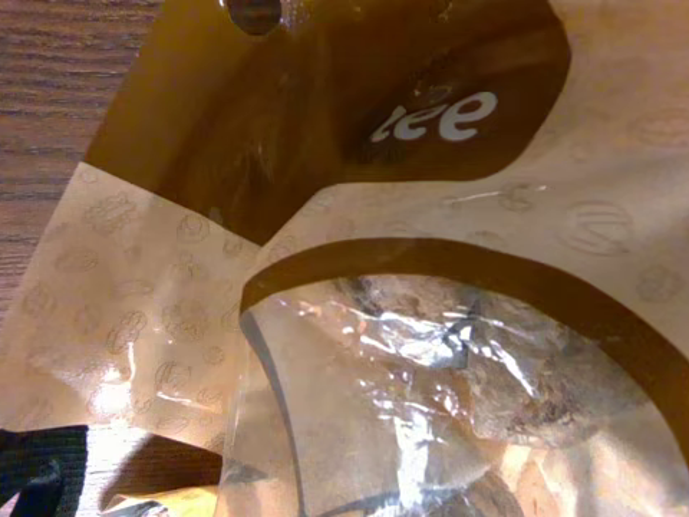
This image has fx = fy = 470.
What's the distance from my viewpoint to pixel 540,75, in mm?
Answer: 59 mm.
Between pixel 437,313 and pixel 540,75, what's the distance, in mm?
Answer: 34 mm.
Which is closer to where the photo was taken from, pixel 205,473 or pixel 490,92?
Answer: Pixel 490,92.
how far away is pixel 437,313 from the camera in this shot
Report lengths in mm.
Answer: 61 mm.
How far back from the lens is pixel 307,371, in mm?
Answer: 71 mm.
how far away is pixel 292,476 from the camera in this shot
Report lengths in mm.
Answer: 75 mm.
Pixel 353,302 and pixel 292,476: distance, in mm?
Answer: 32 mm.
